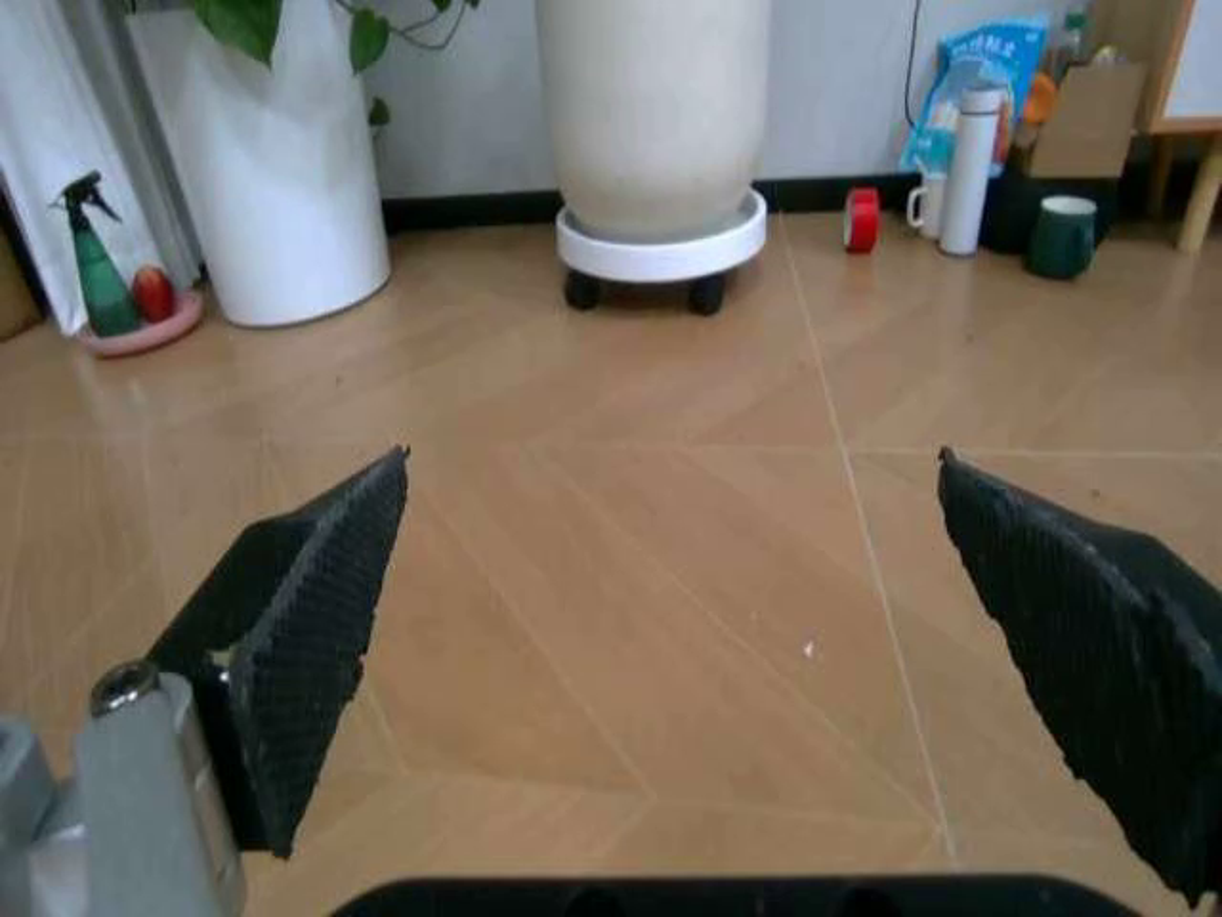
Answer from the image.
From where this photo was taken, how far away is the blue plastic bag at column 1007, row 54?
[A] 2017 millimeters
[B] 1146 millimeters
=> [B] 1146 millimeters
